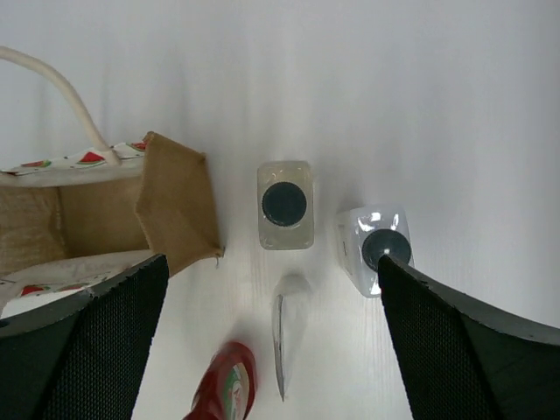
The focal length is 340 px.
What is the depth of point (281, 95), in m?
0.449
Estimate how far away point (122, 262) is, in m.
0.357
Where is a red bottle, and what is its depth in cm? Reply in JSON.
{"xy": [224, 397], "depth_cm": 33.0}
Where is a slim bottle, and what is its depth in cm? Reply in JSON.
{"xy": [284, 183], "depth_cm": 26.9}
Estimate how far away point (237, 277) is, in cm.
44.9
